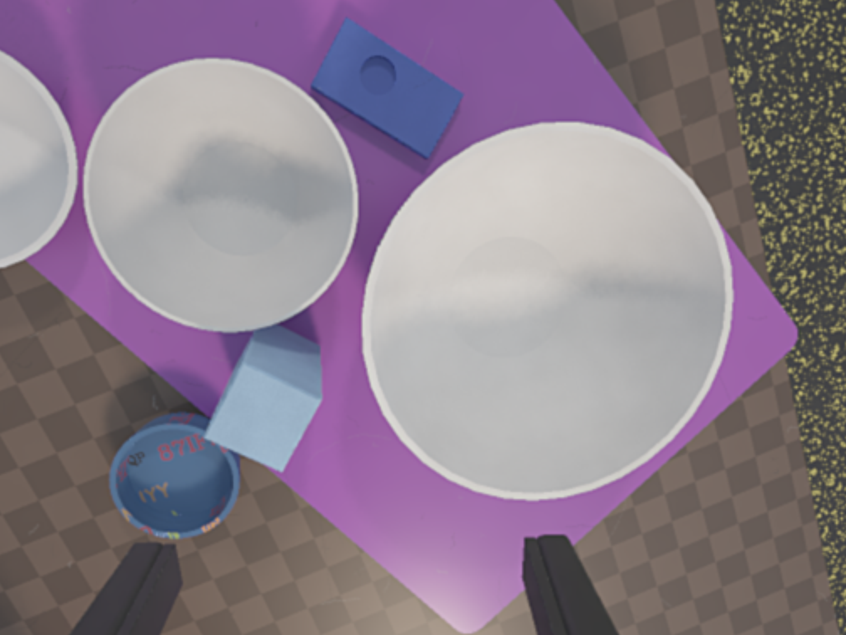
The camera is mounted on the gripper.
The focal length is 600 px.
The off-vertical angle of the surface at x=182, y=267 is 30°.
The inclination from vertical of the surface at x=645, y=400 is 18°.
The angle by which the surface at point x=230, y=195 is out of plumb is 90°.
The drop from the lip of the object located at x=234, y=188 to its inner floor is 48 mm.
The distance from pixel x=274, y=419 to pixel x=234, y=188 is 112 mm.
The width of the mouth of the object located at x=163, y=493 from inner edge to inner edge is 53 mm.
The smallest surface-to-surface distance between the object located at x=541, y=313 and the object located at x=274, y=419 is 19 mm.
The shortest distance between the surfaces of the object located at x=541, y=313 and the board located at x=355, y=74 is 22 mm.
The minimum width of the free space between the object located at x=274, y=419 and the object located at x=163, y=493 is 24 mm.
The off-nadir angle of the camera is 16°.
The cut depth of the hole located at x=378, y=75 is 4 mm.
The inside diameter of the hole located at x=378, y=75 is 16 mm.
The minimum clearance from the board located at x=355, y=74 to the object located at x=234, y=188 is 25 mm.
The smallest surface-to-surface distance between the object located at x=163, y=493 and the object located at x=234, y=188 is 62 mm.
